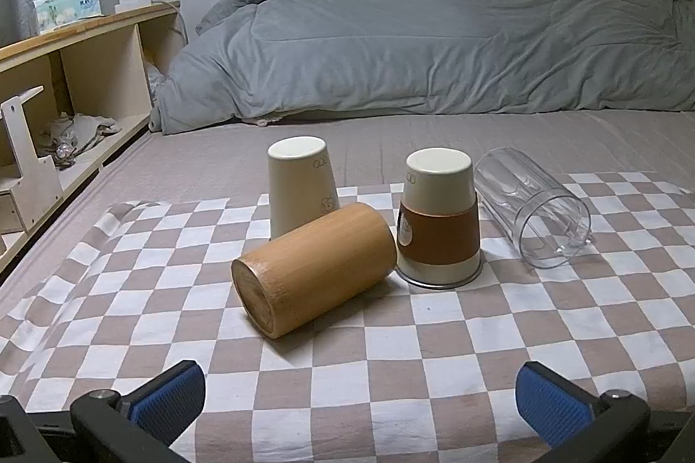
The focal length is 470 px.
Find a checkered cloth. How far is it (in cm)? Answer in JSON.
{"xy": [391, 394], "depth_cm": 30.7}
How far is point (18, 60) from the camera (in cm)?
55.7
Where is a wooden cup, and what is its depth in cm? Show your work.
Pixel: (306, 271)
Edges: (243, 305), (389, 229)
Apparent span = √((389 − 243)² + (305 − 229)²) = 165 px
True span ≈ 13.2 cm
Depth = focal length × true span ÷ apparent span = 470 × 13.2 ÷ 165 = 37.6 cm
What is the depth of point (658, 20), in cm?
111.6
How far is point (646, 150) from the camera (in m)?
0.83
